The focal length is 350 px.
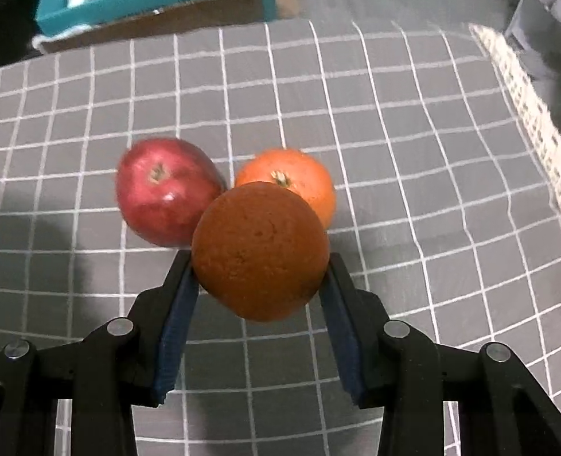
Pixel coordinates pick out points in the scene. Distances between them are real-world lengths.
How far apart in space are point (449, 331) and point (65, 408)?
25.8 centimetres

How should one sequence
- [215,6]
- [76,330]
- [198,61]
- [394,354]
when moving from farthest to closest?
[215,6], [198,61], [76,330], [394,354]

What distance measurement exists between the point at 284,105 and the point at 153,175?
0.422 feet

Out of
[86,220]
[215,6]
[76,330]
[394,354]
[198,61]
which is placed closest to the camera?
[394,354]

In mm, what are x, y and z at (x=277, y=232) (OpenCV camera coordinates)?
(-1, 1, 98)

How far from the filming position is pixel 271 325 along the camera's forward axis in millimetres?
218

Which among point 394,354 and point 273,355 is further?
point 273,355

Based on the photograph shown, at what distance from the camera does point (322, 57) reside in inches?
10.70

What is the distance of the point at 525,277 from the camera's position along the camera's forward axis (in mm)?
213

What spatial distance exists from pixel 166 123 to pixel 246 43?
0.098 meters

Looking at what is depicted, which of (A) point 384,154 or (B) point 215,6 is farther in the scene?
(B) point 215,6

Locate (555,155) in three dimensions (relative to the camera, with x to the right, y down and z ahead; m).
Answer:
(0.235, -0.049, 0.229)

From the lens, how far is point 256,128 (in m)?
0.266

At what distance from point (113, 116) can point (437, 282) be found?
28.3cm

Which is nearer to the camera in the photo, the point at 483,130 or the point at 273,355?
the point at 273,355

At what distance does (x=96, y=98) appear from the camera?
0.266 m

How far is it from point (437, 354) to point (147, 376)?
0.062 metres

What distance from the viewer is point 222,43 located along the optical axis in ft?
0.888

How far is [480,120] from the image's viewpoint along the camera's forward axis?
0.839ft

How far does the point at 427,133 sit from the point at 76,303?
0.295 meters

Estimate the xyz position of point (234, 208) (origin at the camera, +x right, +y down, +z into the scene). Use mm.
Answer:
(-13, -6, 102)

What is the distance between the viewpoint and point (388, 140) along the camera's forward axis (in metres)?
0.262

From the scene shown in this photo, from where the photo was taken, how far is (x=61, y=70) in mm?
264
